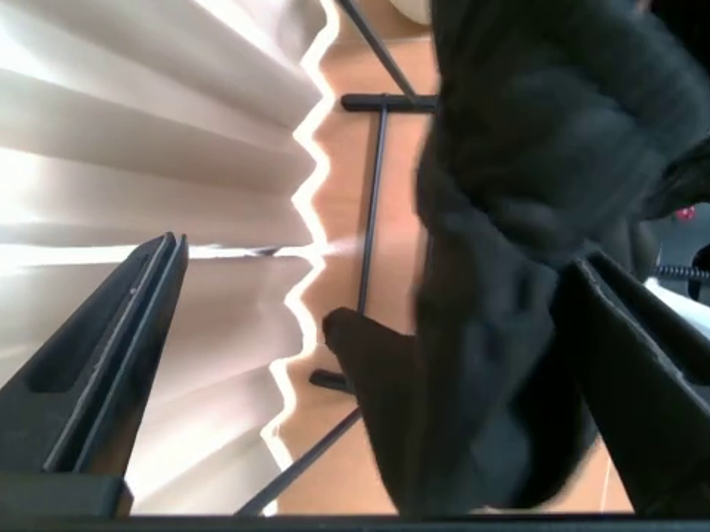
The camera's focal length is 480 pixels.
The estimated depth of pixel <235, 126> from the camera is 0.96 meters.
The depth offset of pixel <318, 497> relative to pixel <120, 132> is 0.73 meters.
The distance between the lens and pixel <281, 147> is 1.12 meters.
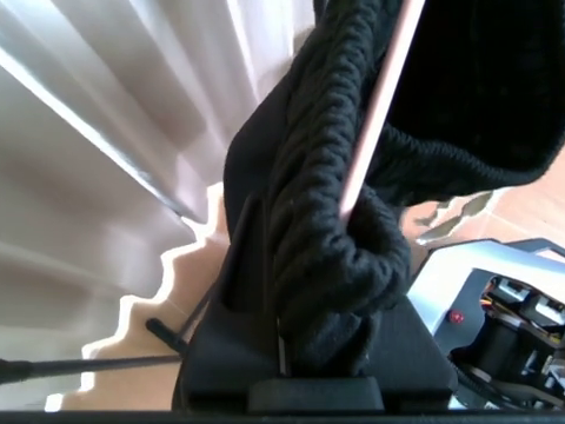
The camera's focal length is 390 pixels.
The estimated depth of pixel <505, 391> from the camera is 0.93 meters.
The distance between the lens and pixel <161, 285> is 1.31 meters.
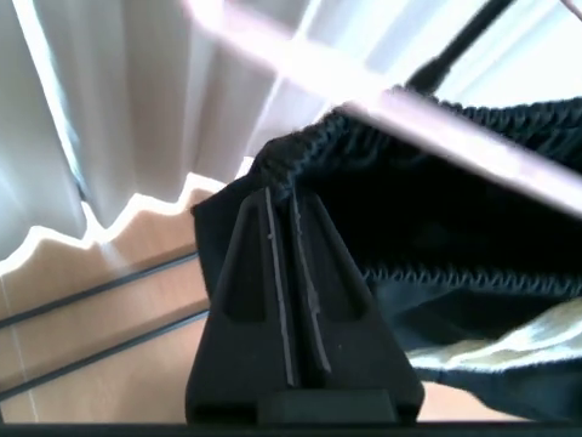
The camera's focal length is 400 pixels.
The estimated depth of pixel <86, 199> from the camera is 0.90 meters.
The distance between the lens and pixel <136, 307> is 1.04 meters.
